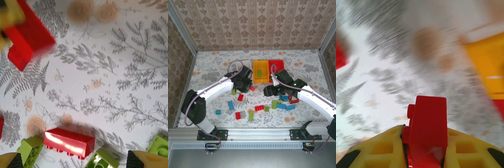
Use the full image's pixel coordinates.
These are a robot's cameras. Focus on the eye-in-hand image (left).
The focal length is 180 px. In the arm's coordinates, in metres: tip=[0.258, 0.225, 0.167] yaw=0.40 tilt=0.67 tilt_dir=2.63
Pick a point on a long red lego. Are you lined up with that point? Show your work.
Long red lego: pixel (69, 142)
Where the gripper would land, going straight down: (126, 126)
Offset right in the image ≈ -0.066 m
Offset up in the image ≈ -0.019 m
Image right, in the arm's axes = (cos(yaw), sin(yaw)) = (cos(0.40), sin(0.40)) = (0.921, 0.389)
Image up, in the arm's axes = (-sin(yaw), cos(yaw)) = (-0.389, 0.921)
Move = offset right × image right + offset up × image up = -0.066 × (0.921, 0.389) + (-0.019) × (-0.389, 0.921) = (-0.053, -0.043) m
Goal = tip + move = (0.258, 0.225) + (-0.053, -0.043) = (0.205, 0.182) m
Length of the move = √((-0.053)² + (-0.043)²) = 0.068 m
Lined up (within 0.02 m)? 0.068 ≥ 0.02, so no
